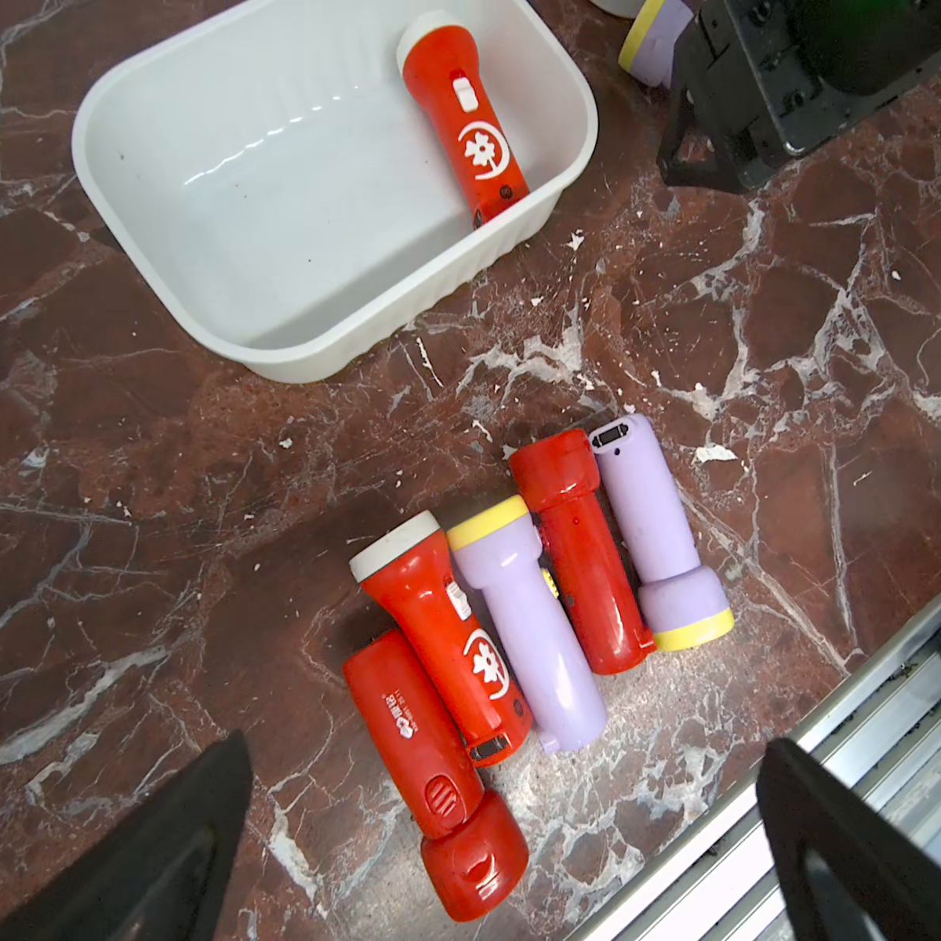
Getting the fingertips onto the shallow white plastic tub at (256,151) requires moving 14.7 centimeters to the left, 10.4 centimeters up and 30.2 centimeters forward.
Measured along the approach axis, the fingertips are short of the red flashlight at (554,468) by 18.4 centimeters.
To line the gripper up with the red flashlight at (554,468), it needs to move 2.8 centimeters to the right.
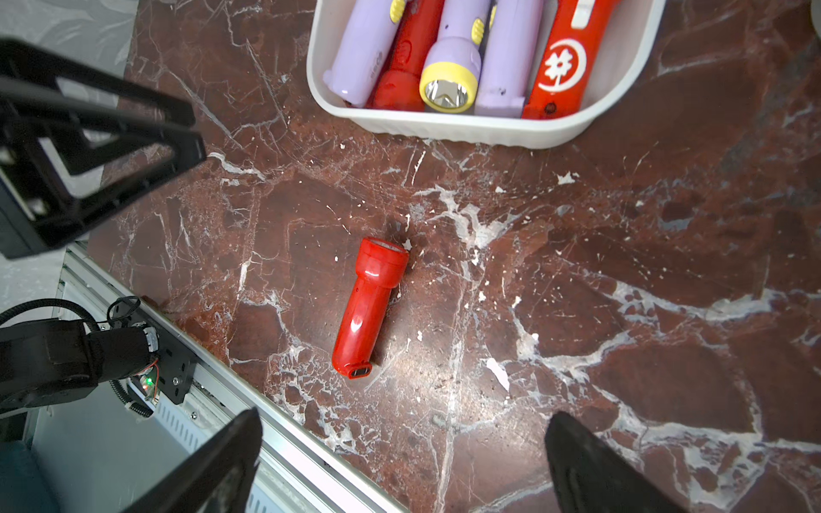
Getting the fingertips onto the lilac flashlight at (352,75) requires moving 4.2 centimeters to the left, 10.7 centimeters up and 20.9 centimeters forward.
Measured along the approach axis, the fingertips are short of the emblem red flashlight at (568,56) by 17.5 centimeters.
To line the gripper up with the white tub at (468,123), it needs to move 4.4 centimeters to the right.
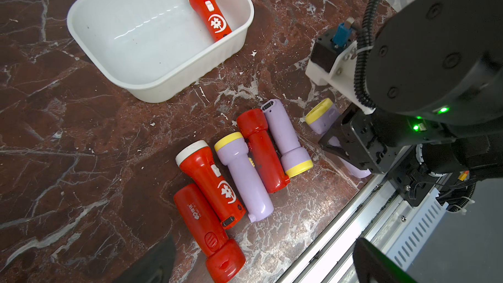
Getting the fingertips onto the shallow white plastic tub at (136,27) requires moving 21.9 centimeters to the left, 11.1 centimeters up and 31.0 centimeters forward.
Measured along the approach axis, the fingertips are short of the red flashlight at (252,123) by 19.8 centimeters.
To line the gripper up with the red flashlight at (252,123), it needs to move 1.6 centimeters to the left.
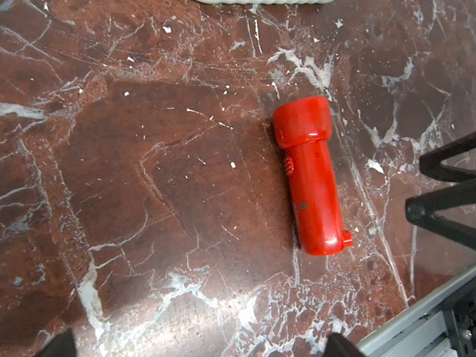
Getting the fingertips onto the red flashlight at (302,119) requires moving 8.3 centimeters to the right, 3.7 centimeters up and 15.7 centimeters forward.
